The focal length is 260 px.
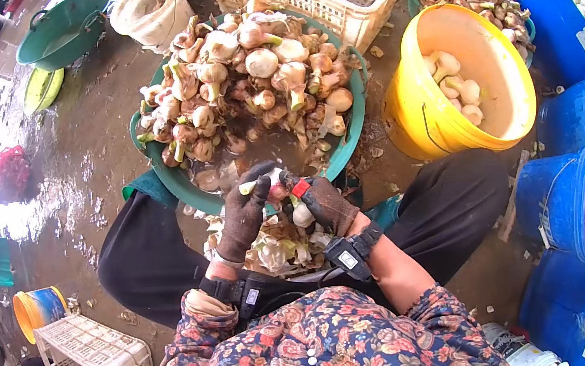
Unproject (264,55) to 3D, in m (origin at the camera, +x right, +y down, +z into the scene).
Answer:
(-0.048, -0.235, 0.425)

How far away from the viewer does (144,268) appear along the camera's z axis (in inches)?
13.81

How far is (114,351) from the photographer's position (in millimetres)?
622

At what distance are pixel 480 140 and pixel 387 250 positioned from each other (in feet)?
0.847

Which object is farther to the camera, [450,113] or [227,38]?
[227,38]

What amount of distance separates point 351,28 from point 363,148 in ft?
1.079

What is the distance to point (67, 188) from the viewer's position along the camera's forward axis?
0.816 meters

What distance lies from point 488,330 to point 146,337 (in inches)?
50.09

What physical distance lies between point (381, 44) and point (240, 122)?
52.1cm

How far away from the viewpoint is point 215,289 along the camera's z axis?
0.328m

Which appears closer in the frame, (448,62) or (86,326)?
(448,62)

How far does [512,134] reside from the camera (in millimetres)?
366

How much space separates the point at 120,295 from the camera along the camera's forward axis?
33.6 centimetres

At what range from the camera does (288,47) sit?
467mm

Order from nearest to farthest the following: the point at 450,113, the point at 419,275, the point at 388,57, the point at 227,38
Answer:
the point at 419,275
the point at 450,113
the point at 227,38
the point at 388,57

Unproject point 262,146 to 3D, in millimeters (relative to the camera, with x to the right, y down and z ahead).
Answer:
(-72, -88, 604)

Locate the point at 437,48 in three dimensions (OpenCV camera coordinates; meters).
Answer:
(0.353, -0.338, 0.488)

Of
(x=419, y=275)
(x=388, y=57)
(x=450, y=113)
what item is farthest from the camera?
(x=388, y=57)

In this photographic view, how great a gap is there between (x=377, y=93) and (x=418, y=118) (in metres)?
0.267

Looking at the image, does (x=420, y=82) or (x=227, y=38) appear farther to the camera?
(x=227, y=38)

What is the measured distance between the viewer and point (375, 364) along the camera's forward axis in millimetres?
155

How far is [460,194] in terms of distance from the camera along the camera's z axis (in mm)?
346

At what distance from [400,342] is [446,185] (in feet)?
0.955
